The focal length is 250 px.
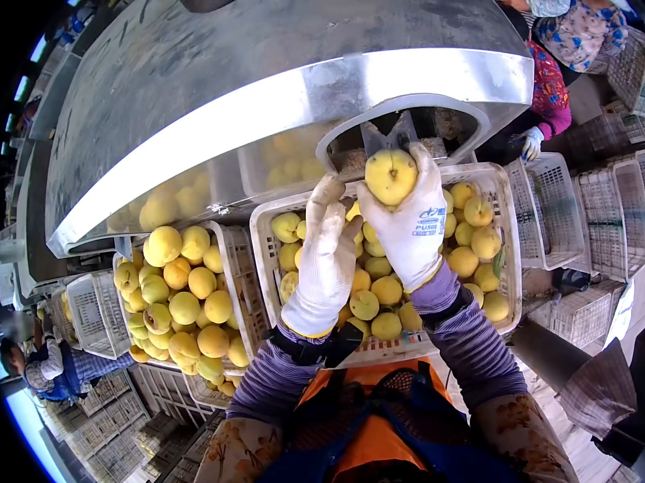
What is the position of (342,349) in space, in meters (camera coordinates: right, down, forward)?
(0.023, 0.140, 0.298)

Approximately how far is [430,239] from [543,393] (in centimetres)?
252.0

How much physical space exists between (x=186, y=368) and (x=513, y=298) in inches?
29.83

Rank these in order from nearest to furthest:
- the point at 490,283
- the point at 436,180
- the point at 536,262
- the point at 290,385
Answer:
1. the point at 436,180
2. the point at 290,385
3. the point at 490,283
4. the point at 536,262

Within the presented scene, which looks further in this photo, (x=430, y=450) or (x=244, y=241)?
(x=244, y=241)

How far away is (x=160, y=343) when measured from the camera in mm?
429

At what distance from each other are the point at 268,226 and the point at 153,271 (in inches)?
11.86

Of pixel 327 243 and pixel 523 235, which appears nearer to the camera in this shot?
pixel 327 243

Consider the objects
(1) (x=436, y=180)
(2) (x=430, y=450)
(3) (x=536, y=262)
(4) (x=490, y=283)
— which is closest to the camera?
(2) (x=430, y=450)

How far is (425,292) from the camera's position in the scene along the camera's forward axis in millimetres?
261

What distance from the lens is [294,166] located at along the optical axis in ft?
1.676

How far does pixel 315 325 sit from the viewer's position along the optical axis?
0.268 m

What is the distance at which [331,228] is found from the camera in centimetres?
23.5

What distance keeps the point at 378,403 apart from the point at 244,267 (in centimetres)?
44.7

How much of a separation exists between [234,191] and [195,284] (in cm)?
21.4

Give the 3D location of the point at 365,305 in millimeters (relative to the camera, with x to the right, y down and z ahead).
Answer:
(85, 129, 486)

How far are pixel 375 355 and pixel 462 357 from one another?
9.11 inches

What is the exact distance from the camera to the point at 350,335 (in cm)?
29.5

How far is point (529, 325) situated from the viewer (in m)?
1.087

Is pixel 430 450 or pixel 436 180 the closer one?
pixel 430 450

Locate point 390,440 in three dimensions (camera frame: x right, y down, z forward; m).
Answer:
(0.052, 0.173, 0.157)

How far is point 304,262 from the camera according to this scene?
256 millimetres

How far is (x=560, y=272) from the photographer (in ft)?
3.589
